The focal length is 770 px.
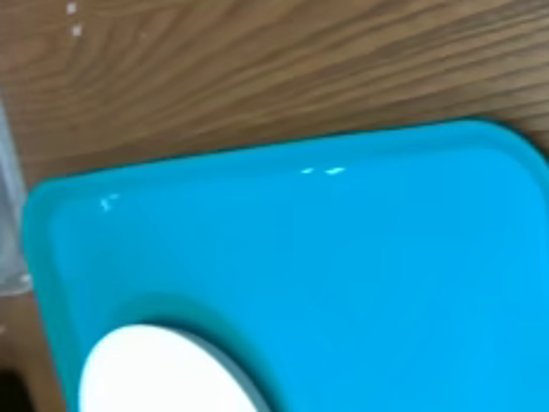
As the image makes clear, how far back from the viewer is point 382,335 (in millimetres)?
431

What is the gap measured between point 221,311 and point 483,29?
250mm

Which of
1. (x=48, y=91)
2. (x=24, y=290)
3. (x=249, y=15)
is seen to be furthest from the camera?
(x=24, y=290)

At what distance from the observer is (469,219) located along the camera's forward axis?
380 mm

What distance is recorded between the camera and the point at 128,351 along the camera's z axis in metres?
0.56

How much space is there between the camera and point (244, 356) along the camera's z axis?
0.50m

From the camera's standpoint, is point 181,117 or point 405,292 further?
point 181,117

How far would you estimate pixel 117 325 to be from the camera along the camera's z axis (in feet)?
1.90

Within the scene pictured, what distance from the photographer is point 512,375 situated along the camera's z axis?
38.2 centimetres

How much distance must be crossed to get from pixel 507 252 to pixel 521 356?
0.183 ft

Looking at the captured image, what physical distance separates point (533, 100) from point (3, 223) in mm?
427

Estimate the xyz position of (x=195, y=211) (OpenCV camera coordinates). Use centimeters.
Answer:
(-4.7, 0.4, 50.4)

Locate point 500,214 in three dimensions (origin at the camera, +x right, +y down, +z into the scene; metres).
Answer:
(0.112, 0.004, 0.369)

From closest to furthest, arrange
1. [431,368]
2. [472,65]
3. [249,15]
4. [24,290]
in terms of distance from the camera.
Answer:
[472,65] < [431,368] < [249,15] < [24,290]

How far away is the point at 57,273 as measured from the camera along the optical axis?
605 millimetres

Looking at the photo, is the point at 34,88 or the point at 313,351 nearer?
the point at 313,351

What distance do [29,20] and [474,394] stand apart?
0.39 metres

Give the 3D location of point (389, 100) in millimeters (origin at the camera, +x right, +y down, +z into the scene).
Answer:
(60, -55, 400)

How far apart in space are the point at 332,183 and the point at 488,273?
0.337 feet

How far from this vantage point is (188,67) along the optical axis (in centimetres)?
48.6

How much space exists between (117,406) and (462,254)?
1.022ft

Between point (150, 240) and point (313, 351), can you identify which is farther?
point (150, 240)

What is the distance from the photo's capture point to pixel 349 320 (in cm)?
44.4
